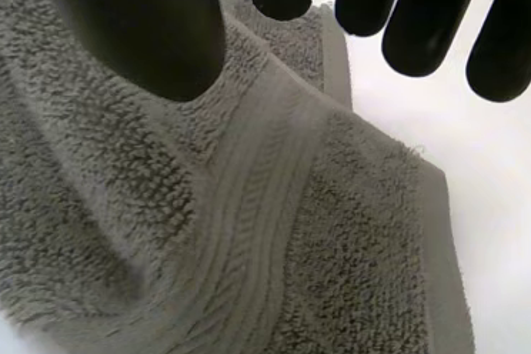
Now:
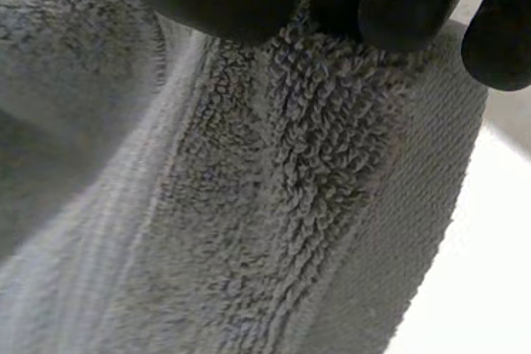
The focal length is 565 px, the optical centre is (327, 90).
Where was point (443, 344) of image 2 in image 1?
out of view
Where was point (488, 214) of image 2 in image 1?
out of view
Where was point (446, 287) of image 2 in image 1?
out of view
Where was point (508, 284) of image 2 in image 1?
out of view
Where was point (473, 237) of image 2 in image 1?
out of view
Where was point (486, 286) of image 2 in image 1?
out of view
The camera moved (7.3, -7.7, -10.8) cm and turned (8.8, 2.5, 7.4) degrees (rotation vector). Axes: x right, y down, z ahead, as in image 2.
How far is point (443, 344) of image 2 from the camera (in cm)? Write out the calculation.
Match in image 1: out of view, so can't triangulate
Depth by eye: about 43.7 cm
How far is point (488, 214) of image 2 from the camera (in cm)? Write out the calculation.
Match in image 1: out of view, so can't triangulate
Depth by eye: about 58.9 cm
